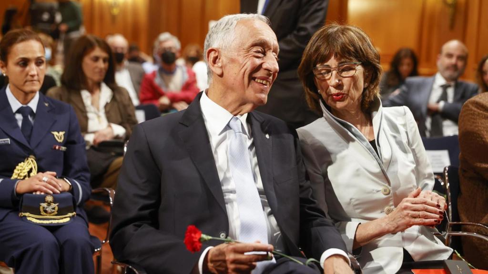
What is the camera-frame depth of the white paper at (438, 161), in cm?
345.3
